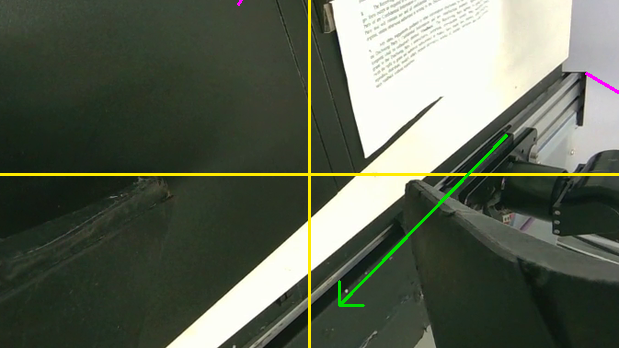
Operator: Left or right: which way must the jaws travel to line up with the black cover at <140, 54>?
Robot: left
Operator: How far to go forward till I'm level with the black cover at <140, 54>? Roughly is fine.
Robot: 6 cm
